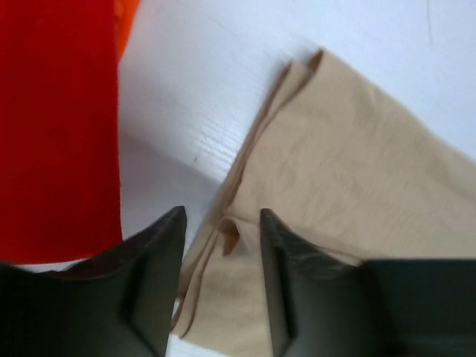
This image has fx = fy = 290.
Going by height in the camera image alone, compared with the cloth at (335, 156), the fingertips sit lower.
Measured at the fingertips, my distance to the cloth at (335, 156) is 10.6 cm.
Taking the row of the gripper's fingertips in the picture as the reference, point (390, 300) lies below it.
